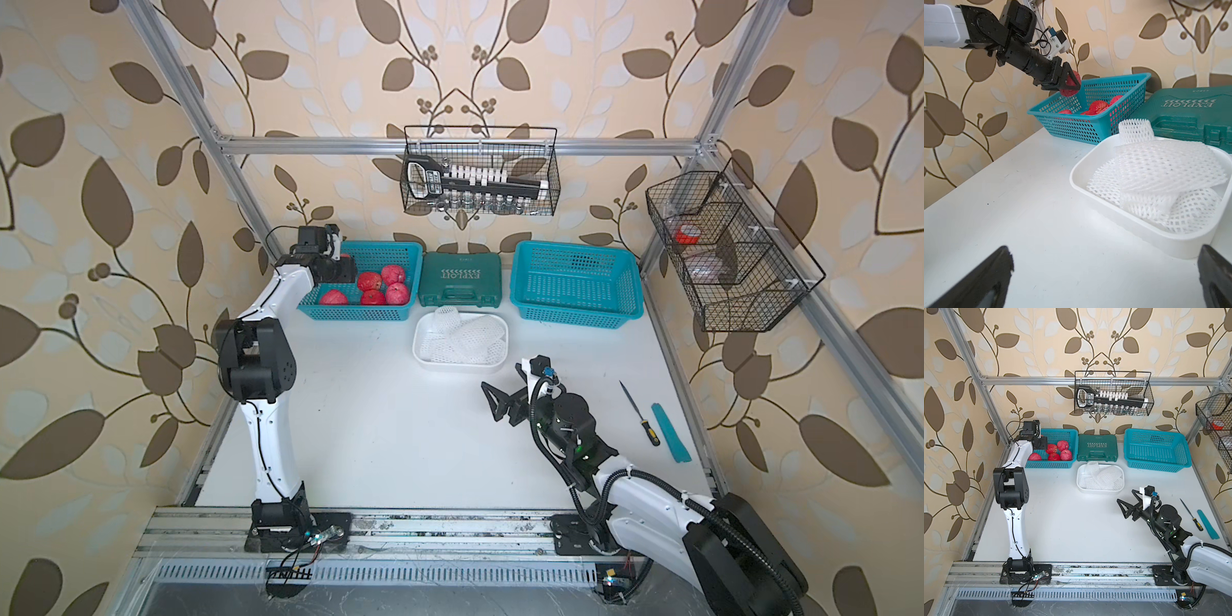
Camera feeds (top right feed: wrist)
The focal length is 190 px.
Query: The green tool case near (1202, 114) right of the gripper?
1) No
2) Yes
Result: 2
